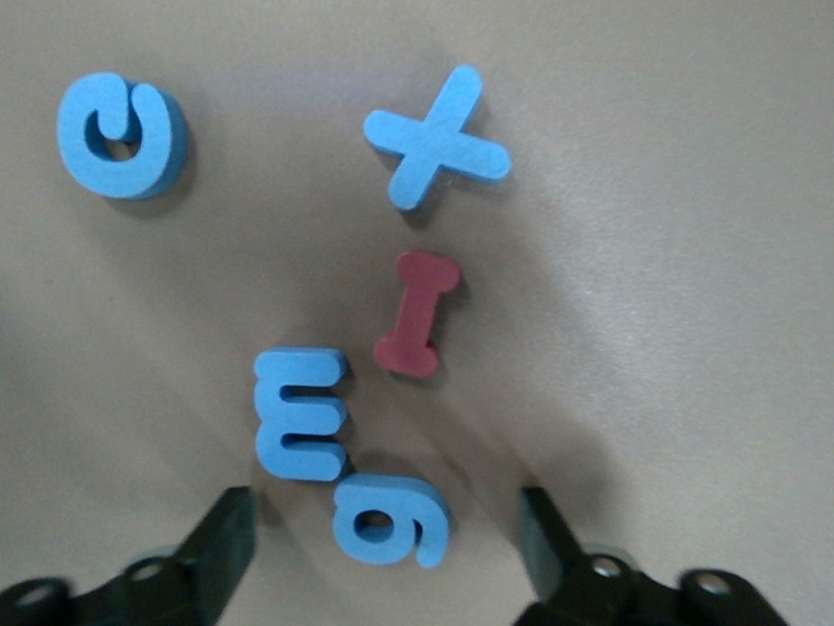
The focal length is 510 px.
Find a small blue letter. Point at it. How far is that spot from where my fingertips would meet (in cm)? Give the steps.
Where the fingertips would meet: pixel (386, 498), depth ≈ 16.4 cm
Small blue letter: pixel (412, 502), depth ≈ 13.9 cm
Ahead = object depth - fingertip depth = 13.9 - 16.4 = -2.5 cm
Right of the fingertips ≈ 0.9 cm
Down from the fingertips ≈ -0.8 cm
Total distance = sqrt(ahead^2 + right^2 + down^2) = sqrt((-2.5)^2 + 0.9^2 + (-0.8)^2) = 2.8 cm
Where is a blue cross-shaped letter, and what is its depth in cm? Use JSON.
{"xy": [430, 144], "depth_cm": 12.5}
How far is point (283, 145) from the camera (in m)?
0.135
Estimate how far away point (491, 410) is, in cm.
14.1
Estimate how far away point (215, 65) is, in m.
0.133
